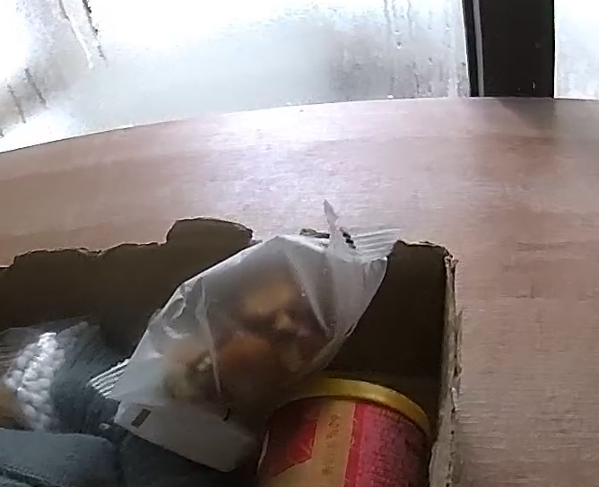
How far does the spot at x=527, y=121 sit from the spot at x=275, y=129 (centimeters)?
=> Looks like 20.4 centimeters.
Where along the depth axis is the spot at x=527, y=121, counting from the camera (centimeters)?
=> The camera is 40.8 centimeters from the spot at x=527, y=121.
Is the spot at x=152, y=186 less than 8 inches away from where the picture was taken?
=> No
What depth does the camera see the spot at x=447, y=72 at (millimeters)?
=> It's roughly 514 millimeters from the lens.
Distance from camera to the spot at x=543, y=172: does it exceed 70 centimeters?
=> No
